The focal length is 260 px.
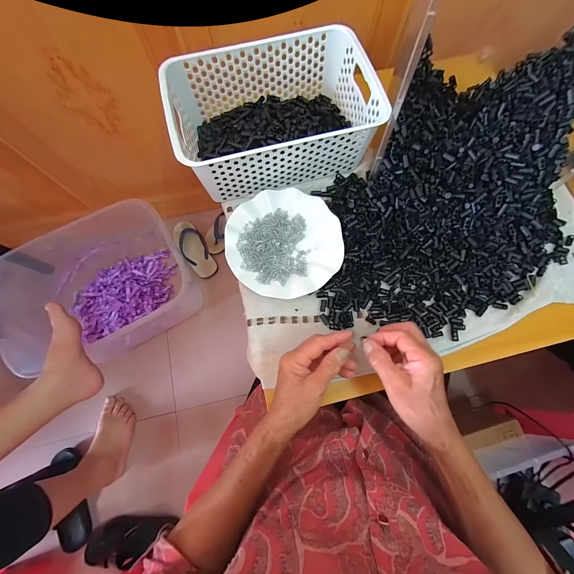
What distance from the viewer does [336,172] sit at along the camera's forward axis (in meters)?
0.459

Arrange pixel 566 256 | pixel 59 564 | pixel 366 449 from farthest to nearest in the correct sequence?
pixel 59 564, pixel 566 256, pixel 366 449

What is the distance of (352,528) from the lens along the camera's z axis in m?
0.263

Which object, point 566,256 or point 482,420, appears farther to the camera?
point 482,420

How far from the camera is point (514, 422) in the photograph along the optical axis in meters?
0.619

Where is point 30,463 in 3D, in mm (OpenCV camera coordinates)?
(-693, 477, 705)

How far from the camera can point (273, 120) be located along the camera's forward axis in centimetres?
44.3

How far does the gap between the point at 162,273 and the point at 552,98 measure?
100.2 cm

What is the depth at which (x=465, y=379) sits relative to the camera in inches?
33.70

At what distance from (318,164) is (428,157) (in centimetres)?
16.6

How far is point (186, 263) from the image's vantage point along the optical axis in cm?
90.9

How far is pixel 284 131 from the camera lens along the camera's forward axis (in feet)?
1.380

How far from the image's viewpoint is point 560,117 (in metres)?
0.369

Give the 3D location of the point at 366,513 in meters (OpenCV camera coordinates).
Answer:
(0.082, 0.234, 0.270)

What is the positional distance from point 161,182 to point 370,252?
676 millimetres

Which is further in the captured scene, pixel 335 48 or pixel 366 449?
pixel 335 48

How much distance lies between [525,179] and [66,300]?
4.145 feet

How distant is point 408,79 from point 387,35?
14.19 inches

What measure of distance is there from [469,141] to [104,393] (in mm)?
1193

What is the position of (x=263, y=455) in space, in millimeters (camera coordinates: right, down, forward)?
(-28, 194, 302)

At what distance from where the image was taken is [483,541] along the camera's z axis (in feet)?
0.902

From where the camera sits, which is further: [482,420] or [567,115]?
[482,420]

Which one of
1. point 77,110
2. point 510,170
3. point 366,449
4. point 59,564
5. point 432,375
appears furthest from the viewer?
point 59,564
